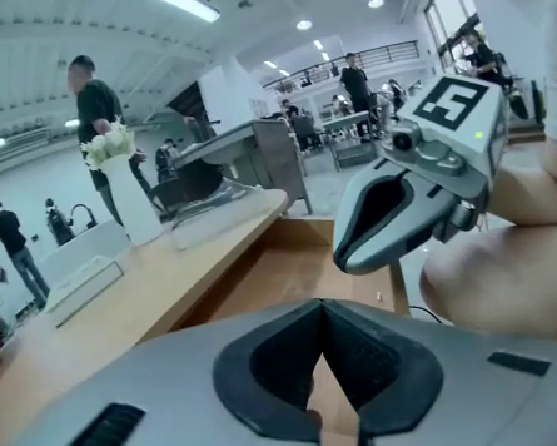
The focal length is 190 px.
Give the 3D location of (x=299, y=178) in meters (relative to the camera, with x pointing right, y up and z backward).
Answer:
(0.155, 0.335, -1.388)

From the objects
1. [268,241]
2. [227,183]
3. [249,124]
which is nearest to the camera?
[268,241]

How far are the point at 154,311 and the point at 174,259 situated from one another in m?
0.122

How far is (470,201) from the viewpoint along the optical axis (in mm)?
89

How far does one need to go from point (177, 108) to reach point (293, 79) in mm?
2848

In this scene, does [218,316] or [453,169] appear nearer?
[453,169]

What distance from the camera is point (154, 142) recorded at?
402.5 centimetres

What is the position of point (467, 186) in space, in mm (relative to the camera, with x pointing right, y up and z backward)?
(132, 25, -91)

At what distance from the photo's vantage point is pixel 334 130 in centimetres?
261.0

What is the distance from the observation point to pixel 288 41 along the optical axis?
2815mm

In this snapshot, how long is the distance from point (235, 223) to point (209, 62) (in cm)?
408.3

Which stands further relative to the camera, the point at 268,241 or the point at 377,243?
the point at 268,241

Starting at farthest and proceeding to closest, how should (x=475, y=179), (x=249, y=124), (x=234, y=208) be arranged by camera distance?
(x=249, y=124) > (x=234, y=208) > (x=475, y=179)

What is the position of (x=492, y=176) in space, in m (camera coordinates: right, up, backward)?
(0.151, 0.032, -0.080)

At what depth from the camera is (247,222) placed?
330 mm

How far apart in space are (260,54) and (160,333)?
14.996 feet

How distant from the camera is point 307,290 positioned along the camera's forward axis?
28.9 centimetres

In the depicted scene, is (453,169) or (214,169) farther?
(214,169)

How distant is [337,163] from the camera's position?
2.781 m

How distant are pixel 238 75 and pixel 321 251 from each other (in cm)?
386.1

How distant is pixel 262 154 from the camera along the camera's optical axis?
100.0 centimetres

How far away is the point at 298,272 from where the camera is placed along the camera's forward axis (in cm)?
33.3

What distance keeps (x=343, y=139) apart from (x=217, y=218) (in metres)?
2.989
